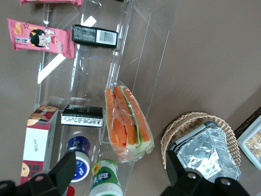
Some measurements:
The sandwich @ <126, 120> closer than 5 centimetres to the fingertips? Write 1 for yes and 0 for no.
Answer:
0
